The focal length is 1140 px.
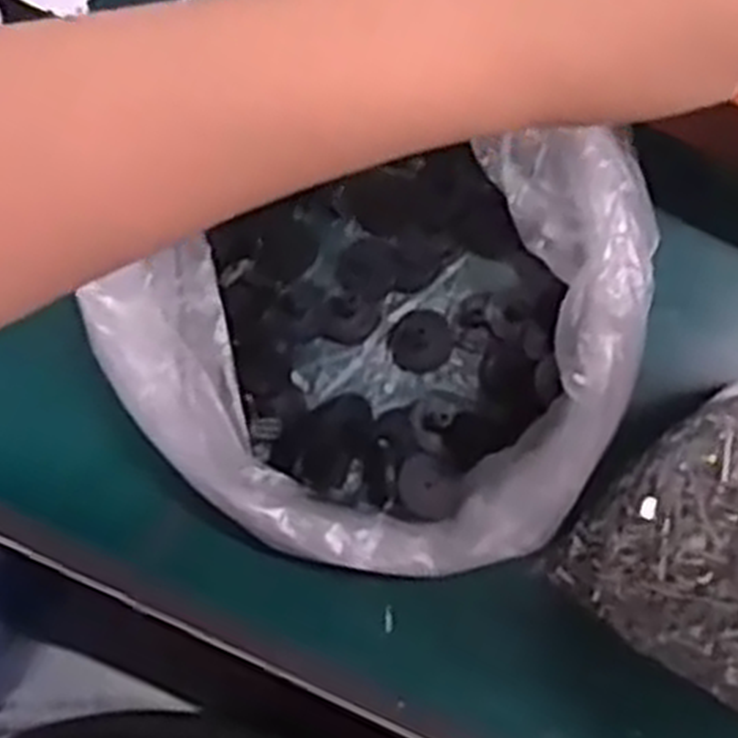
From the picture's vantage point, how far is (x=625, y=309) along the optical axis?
12.43 inches

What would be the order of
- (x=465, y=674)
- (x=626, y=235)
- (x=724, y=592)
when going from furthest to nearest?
(x=465, y=674), (x=626, y=235), (x=724, y=592)

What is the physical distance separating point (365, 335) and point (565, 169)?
8.7 cm

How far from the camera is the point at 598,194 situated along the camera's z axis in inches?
12.64

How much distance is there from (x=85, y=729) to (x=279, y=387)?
0.750ft

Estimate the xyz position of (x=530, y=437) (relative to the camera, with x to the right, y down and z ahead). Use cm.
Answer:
(4.7, 1.9, 33.6)

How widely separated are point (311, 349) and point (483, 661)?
0.107 m

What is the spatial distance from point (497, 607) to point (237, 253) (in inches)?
5.22

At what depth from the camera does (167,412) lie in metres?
0.343

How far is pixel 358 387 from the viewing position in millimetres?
363

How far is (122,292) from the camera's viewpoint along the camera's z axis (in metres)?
0.345

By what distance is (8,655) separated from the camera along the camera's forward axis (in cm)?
58.0

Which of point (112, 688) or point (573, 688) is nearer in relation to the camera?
point (573, 688)

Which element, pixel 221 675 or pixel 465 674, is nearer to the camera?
pixel 465 674

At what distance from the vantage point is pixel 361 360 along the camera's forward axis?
14.42 inches

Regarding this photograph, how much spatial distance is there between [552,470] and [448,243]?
3.42 inches

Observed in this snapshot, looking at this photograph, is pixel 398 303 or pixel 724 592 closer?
pixel 724 592

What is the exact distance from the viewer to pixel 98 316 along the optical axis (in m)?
0.347

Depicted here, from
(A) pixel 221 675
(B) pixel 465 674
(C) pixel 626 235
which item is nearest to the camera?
(C) pixel 626 235

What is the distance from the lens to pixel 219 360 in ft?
1.122

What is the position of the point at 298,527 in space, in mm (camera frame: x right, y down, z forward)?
(-19, 44, 334)

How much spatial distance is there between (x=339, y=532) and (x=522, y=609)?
6.1 cm

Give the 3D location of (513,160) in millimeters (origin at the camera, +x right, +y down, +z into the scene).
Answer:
(43, -63, 337)
